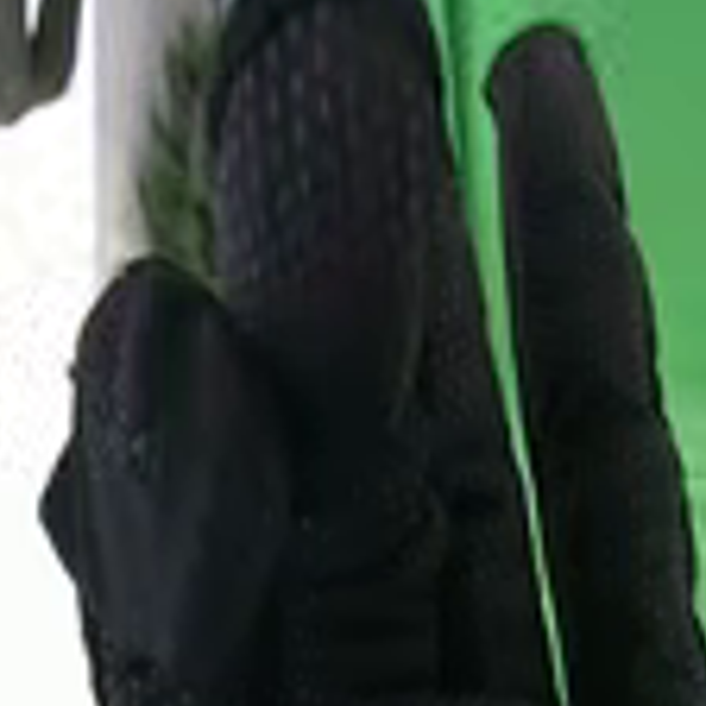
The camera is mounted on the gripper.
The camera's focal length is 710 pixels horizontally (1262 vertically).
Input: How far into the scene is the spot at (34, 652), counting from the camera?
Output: roughly 292 centimeters
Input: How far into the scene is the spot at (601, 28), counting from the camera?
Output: roughly 117 centimeters
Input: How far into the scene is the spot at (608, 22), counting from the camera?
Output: roughly 117 centimeters
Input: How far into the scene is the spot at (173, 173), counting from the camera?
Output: roughly 296 centimeters
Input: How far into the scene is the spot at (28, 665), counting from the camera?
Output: roughly 293 centimeters
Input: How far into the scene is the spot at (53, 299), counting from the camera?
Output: roughly 286 centimeters
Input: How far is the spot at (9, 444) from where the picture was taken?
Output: roughly 293 centimeters
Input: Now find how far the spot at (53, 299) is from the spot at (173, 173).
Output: roughly 52 centimeters
